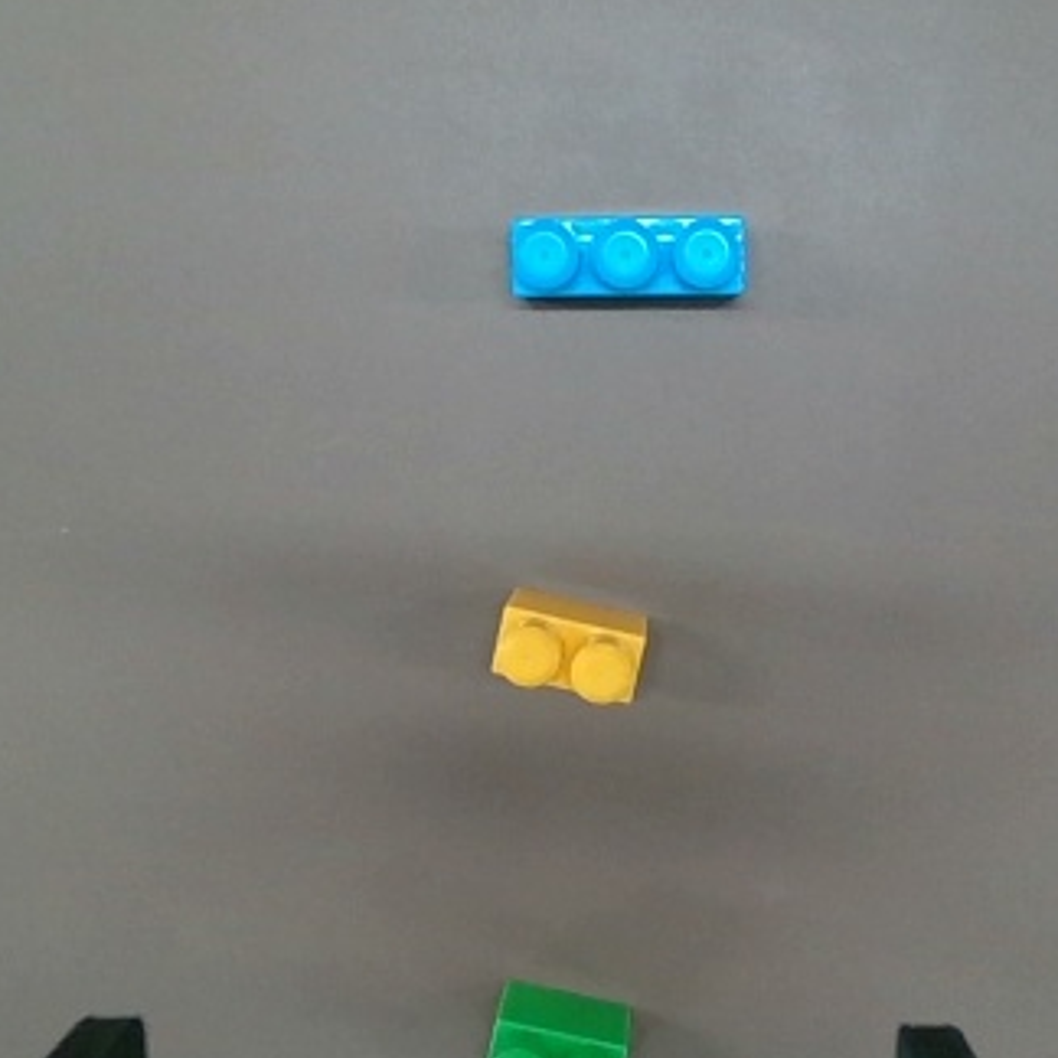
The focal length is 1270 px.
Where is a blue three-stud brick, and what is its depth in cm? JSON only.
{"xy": [566, 256], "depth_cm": 49.7}
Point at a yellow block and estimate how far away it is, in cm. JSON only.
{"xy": [556, 641], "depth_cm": 54.0}
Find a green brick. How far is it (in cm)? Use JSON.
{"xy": [556, 1040], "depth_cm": 58.1}
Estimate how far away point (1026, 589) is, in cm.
56.9
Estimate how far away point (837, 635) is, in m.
0.577
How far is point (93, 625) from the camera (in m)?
0.586
